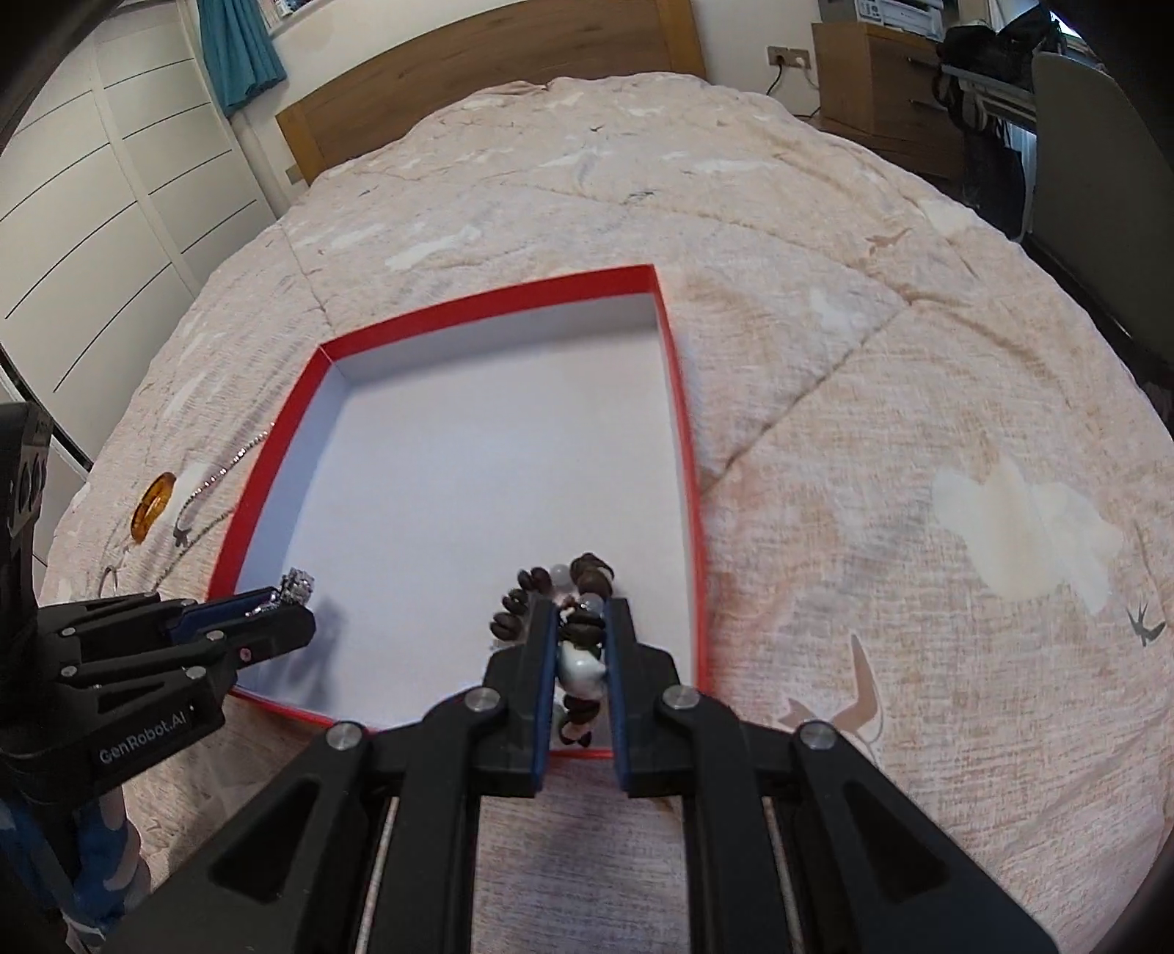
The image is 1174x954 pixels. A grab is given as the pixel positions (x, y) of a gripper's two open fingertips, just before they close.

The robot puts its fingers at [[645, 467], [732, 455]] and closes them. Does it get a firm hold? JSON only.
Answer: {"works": true}

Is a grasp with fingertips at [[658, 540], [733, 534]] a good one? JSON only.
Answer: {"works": true}

